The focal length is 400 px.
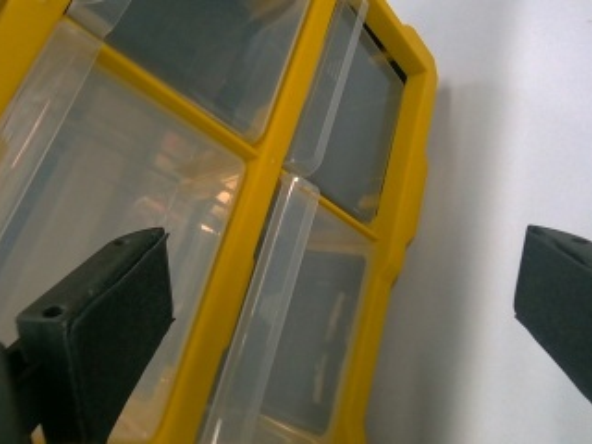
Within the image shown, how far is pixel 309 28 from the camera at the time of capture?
0.195 meters

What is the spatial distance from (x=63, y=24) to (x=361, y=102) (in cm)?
16.2

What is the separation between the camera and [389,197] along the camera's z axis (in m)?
0.239

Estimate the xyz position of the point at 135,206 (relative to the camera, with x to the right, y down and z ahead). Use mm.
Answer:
(-55, -5, 140)

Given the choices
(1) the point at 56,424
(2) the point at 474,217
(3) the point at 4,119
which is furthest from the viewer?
(2) the point at 474,217

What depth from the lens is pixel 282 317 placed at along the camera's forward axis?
16.4 cm

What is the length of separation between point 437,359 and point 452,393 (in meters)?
0.017

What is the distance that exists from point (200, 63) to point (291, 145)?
0.052 m

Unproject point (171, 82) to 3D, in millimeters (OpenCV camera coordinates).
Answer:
(-45, -51, 147)

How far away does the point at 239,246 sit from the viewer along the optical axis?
6.42 inches

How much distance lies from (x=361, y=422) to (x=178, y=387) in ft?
0.355

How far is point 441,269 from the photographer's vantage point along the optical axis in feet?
0.741

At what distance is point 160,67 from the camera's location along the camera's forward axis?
0.143 metres

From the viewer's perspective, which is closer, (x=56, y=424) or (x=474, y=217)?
(x=56, y=424)

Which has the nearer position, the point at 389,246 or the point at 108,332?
the point at 108,332

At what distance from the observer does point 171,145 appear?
0.487 ft

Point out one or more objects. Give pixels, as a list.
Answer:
- clear drawer lip (272, 296)

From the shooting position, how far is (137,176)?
0.140 meters
